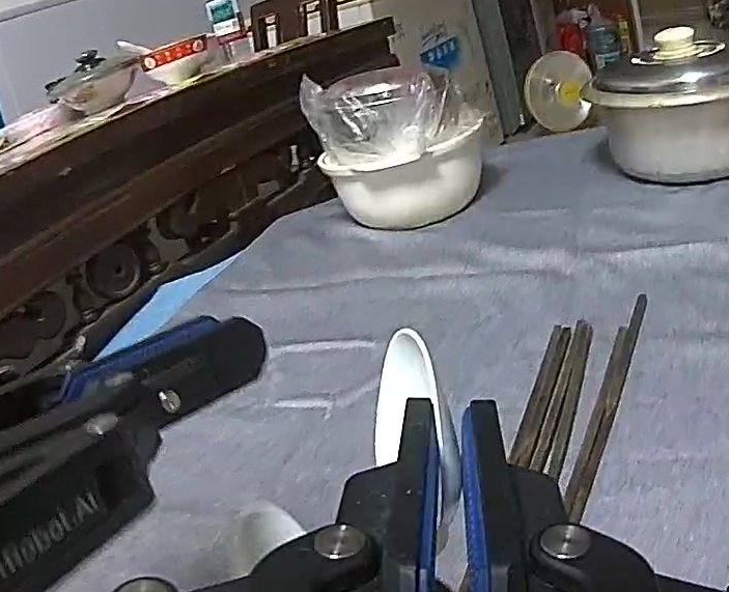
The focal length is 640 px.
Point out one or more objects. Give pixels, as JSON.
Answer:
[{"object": "white spoon", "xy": [407, 379]}]

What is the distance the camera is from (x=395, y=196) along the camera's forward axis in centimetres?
62.8

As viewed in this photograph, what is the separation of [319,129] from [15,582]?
2.008 ft

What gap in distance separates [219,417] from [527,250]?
0.287 metres

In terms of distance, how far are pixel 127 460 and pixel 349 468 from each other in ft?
0.852

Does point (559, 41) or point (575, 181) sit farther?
point (559, 41)

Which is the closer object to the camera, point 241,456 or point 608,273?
point 241,456

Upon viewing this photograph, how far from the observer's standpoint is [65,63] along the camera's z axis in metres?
1.576

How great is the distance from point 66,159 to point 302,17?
1.154 m

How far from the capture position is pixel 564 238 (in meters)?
0.528

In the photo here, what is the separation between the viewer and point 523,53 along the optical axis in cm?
311.0

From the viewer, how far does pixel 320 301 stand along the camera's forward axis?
55.8cm

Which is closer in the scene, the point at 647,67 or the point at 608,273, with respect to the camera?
the point at 608,273

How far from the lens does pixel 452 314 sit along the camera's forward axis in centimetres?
47.3

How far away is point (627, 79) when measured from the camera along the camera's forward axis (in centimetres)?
55.1

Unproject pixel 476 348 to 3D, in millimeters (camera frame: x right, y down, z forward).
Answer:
(75, 36, 424)

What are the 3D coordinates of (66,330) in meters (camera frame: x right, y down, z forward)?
(-0.292, 0.037, 0.576)

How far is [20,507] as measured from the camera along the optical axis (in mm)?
84
